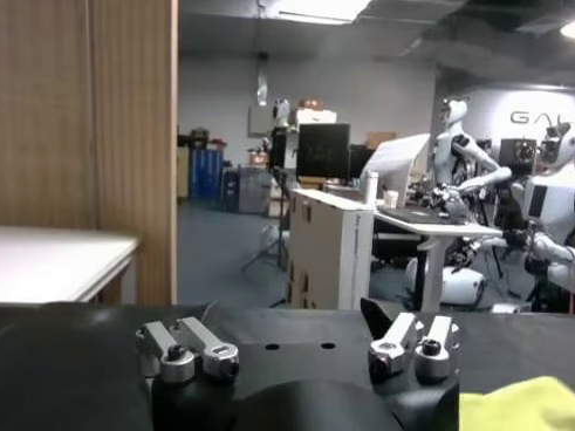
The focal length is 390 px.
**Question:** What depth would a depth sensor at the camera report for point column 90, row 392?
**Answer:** 0.40 m

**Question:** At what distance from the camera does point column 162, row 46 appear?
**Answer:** 1.10 m

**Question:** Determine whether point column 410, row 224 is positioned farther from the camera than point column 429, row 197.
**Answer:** no

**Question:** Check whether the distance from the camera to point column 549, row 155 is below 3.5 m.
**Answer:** yes

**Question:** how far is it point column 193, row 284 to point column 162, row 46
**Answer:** 2.17 m

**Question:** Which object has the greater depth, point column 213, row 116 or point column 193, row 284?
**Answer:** point column 213, row 116

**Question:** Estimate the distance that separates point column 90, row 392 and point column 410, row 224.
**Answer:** 1.36 m

